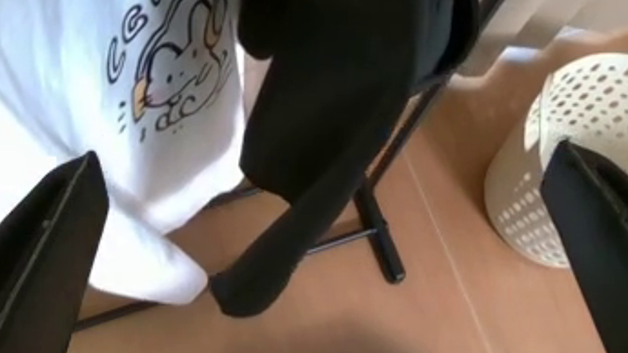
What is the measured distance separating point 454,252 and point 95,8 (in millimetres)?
1072

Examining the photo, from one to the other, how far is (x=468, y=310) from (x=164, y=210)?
75.3 cm

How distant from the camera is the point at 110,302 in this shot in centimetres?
119.0

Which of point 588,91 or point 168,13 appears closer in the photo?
point 168,13

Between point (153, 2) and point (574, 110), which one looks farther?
point (574, 110)

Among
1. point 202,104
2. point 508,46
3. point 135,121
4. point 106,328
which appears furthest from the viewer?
point 508,46

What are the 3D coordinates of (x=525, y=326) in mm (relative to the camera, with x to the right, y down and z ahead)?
(450, 321, 1277)

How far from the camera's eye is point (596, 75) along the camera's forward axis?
1218 millimetres

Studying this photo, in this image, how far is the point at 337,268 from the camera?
127.2 centimetres

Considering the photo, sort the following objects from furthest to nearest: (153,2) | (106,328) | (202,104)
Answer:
(106,328)
(202,104)
(153,2)

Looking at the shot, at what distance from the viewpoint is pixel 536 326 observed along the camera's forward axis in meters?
1.280

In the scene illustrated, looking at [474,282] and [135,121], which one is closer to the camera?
[135,121]

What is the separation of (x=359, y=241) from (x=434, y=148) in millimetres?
297

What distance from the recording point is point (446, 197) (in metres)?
1.363

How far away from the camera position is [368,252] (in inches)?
50.92

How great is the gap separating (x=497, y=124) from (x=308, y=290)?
620mm

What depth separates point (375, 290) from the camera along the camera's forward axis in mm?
1263

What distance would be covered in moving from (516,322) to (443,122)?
1.598 ft

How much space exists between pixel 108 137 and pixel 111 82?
0.063 m

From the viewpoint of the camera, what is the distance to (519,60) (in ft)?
5.030

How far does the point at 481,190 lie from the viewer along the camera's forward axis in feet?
4.536

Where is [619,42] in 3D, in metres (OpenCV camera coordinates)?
(0.806, -0.353, 1.605)

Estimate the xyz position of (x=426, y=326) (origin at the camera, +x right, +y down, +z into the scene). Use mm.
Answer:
(236, 315, 1250)
